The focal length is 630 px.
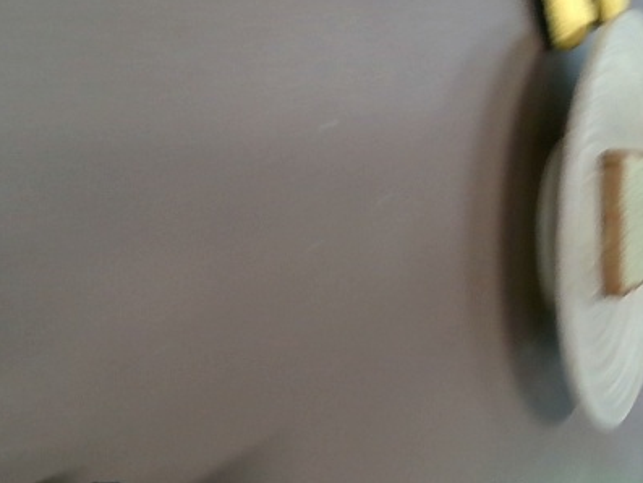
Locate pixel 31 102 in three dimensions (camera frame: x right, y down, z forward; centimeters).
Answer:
(-6.6, -3.1, 14.6)

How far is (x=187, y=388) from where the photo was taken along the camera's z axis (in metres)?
0.185

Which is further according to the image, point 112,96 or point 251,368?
point 251,368

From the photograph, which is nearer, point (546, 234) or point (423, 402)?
point (423, 402)

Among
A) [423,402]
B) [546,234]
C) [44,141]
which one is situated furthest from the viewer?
[546,234]

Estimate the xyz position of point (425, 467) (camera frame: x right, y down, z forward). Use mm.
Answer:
(51, 112, 304)

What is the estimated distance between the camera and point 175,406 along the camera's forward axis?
18.2 centimetres

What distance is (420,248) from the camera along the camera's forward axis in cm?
29.1

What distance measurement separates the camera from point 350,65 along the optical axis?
24.3 centimetres

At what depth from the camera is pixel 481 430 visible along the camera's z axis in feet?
1.171

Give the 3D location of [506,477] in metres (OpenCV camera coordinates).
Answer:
(0.118, 0.151, 0.390)

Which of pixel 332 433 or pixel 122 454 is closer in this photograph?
pixel 122 454

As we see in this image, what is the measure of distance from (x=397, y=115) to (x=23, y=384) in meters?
0.183

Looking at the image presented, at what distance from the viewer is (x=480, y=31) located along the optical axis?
1.092 ft

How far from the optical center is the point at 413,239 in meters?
0.285

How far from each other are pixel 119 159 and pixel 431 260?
0.174 meters

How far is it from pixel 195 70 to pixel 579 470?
498 mm

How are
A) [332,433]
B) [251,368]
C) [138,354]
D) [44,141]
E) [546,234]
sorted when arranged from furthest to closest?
[546,234]
[332,433]
[251,368]
[138,354]
[44,141]

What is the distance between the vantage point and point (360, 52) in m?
0.248

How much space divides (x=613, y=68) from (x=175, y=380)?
0.376 metres

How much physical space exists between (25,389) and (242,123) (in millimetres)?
98

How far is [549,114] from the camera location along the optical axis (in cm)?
42.4
